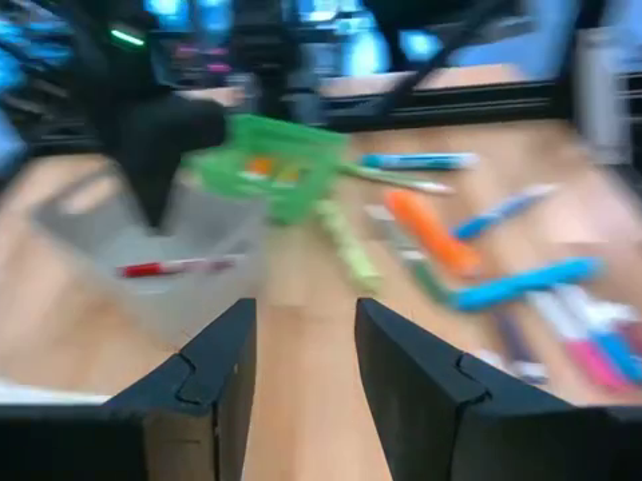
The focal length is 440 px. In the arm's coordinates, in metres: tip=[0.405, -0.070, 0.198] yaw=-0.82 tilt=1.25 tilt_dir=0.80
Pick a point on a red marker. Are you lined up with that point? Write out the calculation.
Red marker: pixel (166, 267)
Where the gripper would land if it went straight down: below the picture
Error right in the picture: about -0.142 m
Error up in the picture: about 0.248 m
Picture right, in the arm's axes = (cos(yaw), sin(yaw)) = (cos(-0.82), sin(-0.82)) = (0.682, -0.731)
Picture up, in the arm's axes = (-sin(yaw), cos(yaw)) = (0.731, 0.682)
Move = error right * picture right + error up * picture up = -0.142 * (0.682, -0.731) + 0.248 * (0.731, 0.682) = (0.084, 0.273) m
Goal = tip + move = (0.405, -0.070) + (0.084, 0.273) = (0.489, 0.203) m
Length of the move = sqrt(0.084^2 + 0.273^2) = 0.286 m
Lined up (within 0.02 m)? 0.286 >= 0.02, so no
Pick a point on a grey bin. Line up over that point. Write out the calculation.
Grey bin: pixel (175, 302)
Where the gripper would land if it went straight down: below the picture
Error right in the picture: about -0.100 m
Error up in the picture: about 0.145 m
Picture right, in the arm's axes = (cos(yaw), sin(yaw)) = (cos(-0.82), sin(-0.82)) = (0.682, -0.731)
Picture up, in the arm's axes = (-sin(yaw), cos(yaw)) = (0.731, 0.682)
Move = error right * picture right + error up * picture up = -0.100 * (0.682, -0.731) + 0.145 * (0.731, 0.682) = (0.038, 0.172) m
Goal = tip + move = (0.405, -0.070) + (0.038, 0.172) = (0.443, 0.102) m
Length of the move = sqrt(0.038^2 + 0.172^2) = 0.176 m
Lined up before the move (within 0.02 m)? 0.176 >= 0.02, so no
